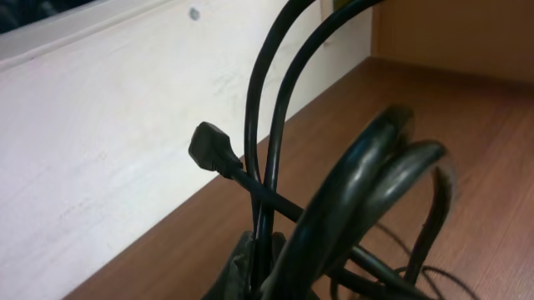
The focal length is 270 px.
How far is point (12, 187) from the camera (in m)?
0.379
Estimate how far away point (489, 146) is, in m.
0.538
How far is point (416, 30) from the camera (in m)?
0.772
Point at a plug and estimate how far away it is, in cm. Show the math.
Position in the image: (212, 153)
Endpoints: (200, 167), (228, 138)
Apparent span = sqrt((228 - 200)**2 + (167 - 138)**2) = 40 px
Physical span ~ 1.9 cm
Depth = focal length * physical span / apparent span = 270 * 1.9 / 40 = 12.8 cm
